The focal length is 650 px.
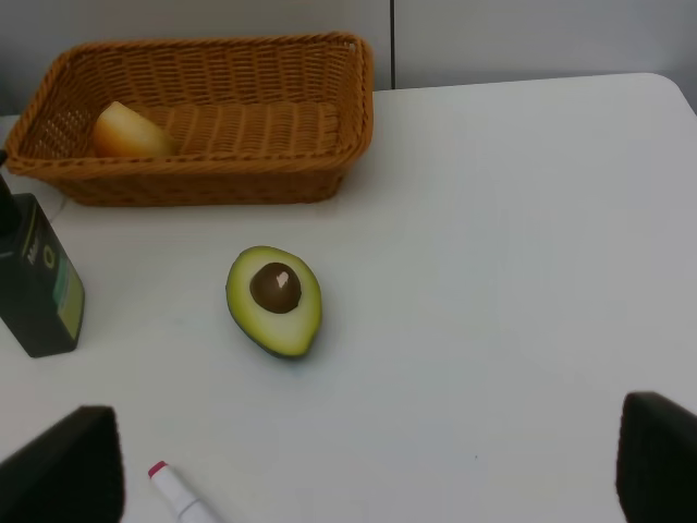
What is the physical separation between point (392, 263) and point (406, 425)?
142 millimetres

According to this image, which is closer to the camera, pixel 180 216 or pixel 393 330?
pixel 393 330

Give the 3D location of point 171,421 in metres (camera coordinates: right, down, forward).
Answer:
(-0.114, 0.101, 0.430)

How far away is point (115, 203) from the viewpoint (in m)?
0.568

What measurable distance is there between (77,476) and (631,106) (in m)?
0.642

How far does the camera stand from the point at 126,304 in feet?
1.651

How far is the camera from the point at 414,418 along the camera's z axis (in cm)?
41.8

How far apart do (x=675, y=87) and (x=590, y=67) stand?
0.278 feet

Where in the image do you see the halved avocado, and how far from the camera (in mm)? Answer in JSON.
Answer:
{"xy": [276, 300], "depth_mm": 440}

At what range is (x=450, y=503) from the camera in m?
0.380

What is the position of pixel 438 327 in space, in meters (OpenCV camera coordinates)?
(0.066, 0.044, 0.467)

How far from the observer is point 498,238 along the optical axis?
524 millimetres

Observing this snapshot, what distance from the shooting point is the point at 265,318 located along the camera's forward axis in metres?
0.437

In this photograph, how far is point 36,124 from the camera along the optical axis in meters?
0.570

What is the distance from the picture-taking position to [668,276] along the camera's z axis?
48.4cm

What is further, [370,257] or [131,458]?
[370,257]

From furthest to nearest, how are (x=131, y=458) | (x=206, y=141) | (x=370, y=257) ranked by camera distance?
(x=206, y=141) → (x=370, y=257) → (x=131, y=458)

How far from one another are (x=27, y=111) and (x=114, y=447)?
0.543 meters
